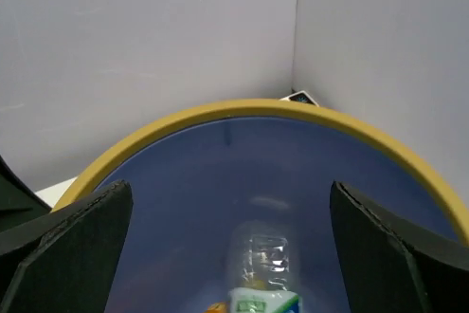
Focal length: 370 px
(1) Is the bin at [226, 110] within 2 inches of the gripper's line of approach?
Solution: no
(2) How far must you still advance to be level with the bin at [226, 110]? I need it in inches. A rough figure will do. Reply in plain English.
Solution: I'd say 4 inches.
